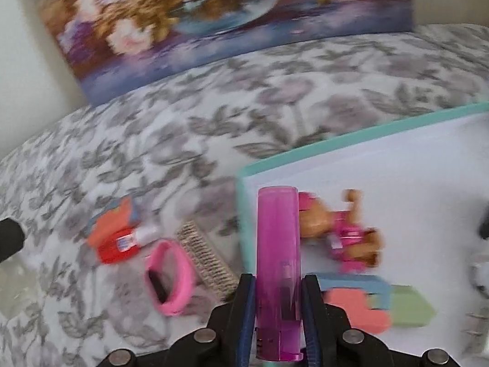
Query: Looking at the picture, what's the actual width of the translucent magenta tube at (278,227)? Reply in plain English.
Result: The true width of the translucent magenta tube at (278,227) is 0.7 inches.
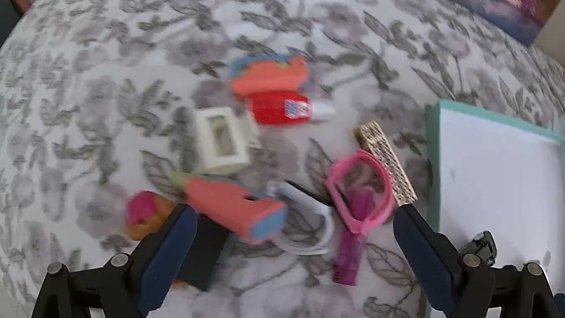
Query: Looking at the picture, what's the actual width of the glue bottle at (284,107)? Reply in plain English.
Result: The true width of the glue bottle at (284,107) is 1.1 inches.
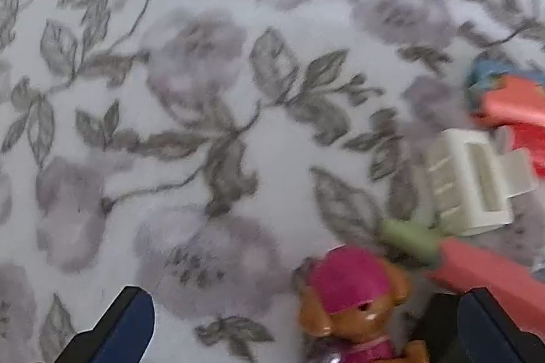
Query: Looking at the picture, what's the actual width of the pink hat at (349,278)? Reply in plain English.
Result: The true width of the pink hat at (349,278) is 1.1 inches.
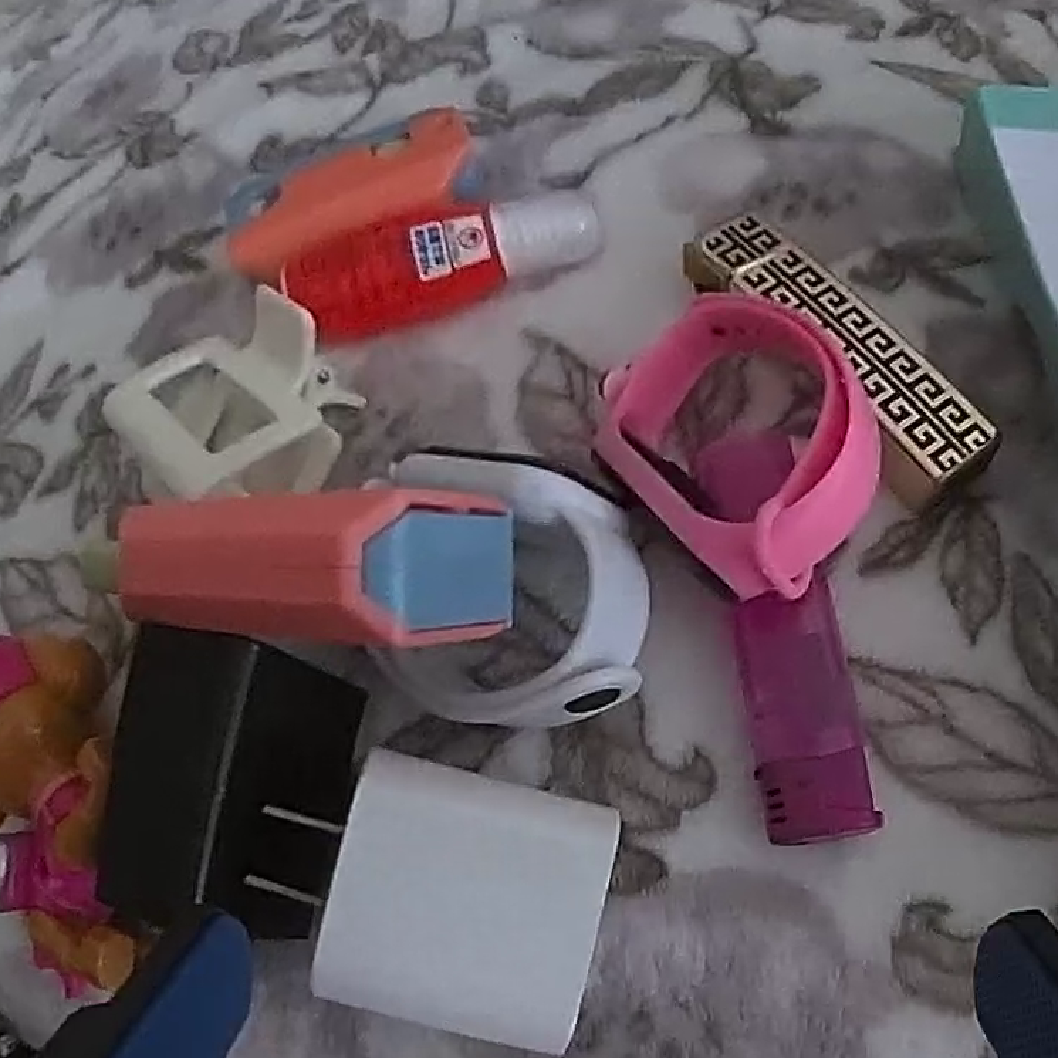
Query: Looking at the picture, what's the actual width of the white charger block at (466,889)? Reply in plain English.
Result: The true width of the white charger block at (466,889) is 1.6 inches.
